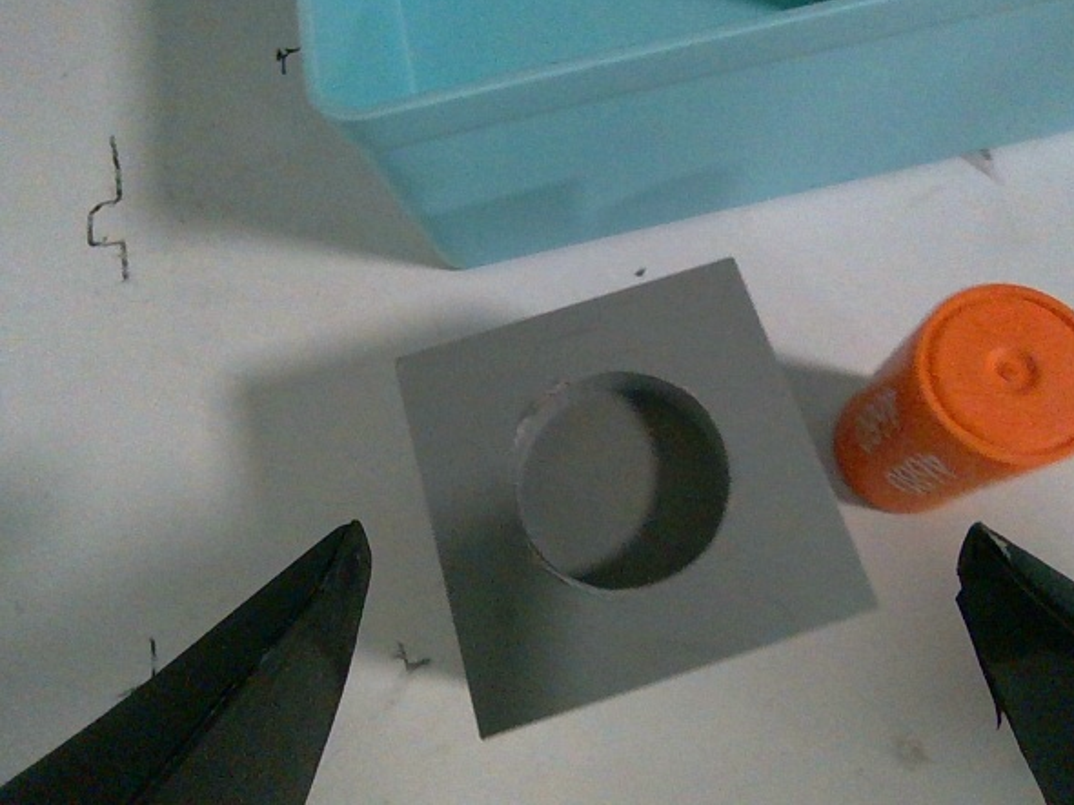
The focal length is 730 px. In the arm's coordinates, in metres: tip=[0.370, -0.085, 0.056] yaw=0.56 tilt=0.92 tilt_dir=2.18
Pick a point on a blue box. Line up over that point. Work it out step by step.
Blue box: pixel (729, 95)
Where the gripper would land: (637, 586)
Error right in the image ≈ 0.027 m
Error up in the image ≈ 0.129 m
Image right, in the arm's axes = (cos(yaw), sin(yaw)) = (cos(0.56), sin(0.56)) = (0.847, 0.531)
Image up, in the arm's axes = (-sin(yaw), cos(yaw)) = (-0.531, 0.847)
Move = error right × image right + error up × image up = 0.027 × (0.847, 0.531) + 0.129 × (-0.531, 0.847) = (-0.046, 0.124) m
New position = tip + move = (0.370, -0.085) + (-0.046, 0.124) = (0.324, 0.039) m
Distance to move = √((-0.046)² + 0.124²) = 0.132 m
Lined up already (within 0.02 m)? 0.132 ≥ 0.02, so no
